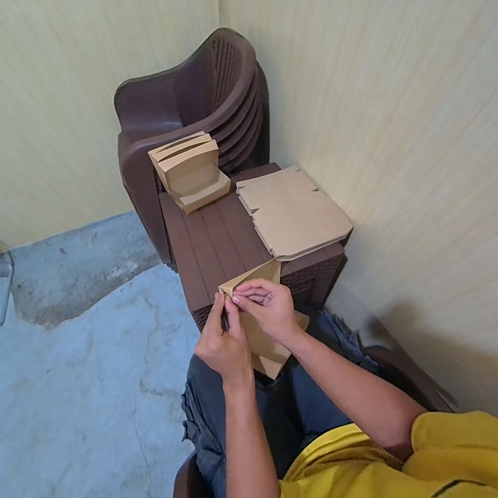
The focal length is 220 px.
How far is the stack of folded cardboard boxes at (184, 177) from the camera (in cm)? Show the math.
Edges: (178, 139), (206, 205)
Actual span ≈ 22.1 cm
Span in pixels = √((206 − 178)² + (205 − 139)²) = 72 px
Depth = focal length × actual span / span in pixels = 220 × 22.1 / 72 = 67.5 cm
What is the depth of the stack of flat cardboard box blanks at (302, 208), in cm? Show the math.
Edges: (274, 172), (316, 250)
Actual span ≈ 27.4 cm
Span in pixels = √((316 − 274)² + (250 − 172)²) = 89 px
Depth = focal length × actual span / span in pixels = 220 × 27.4 / 89 = 67.7 cm
